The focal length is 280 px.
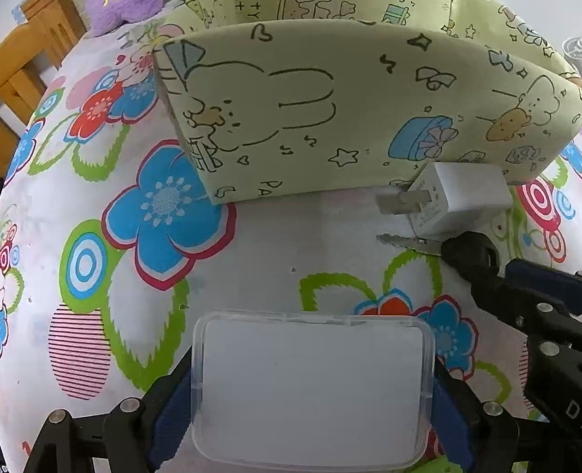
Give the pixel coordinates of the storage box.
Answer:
(371, 110)

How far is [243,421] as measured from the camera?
7.8 cm

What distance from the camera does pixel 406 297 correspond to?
0.423 feet

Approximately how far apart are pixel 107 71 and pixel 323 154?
10.74 inches

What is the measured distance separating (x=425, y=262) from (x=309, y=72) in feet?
0.357

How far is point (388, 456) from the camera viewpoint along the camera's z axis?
2.71 inches

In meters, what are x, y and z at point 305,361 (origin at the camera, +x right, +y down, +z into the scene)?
(0.004, 0.039, 0.083)

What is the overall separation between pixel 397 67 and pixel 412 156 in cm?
5.3

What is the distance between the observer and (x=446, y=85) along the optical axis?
76 millimetres

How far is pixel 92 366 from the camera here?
117 mm

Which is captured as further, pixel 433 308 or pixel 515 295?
pixel 433 308

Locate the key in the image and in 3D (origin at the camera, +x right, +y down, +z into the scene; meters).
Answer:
(467,251), at (0.088, 0.005, 0.122)

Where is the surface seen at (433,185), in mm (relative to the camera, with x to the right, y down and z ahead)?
(65, -25, 117)

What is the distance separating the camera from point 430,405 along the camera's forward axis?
0.244 ft

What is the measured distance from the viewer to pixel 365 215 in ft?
0.475

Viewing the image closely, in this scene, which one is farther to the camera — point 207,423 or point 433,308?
point 433,308

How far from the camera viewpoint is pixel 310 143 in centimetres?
10.5

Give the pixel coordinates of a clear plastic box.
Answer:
(313, 386)

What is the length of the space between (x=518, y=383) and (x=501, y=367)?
20mm

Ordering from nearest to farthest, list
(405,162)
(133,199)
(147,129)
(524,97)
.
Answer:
(524,97), (405,162), (133,199), (147,129)
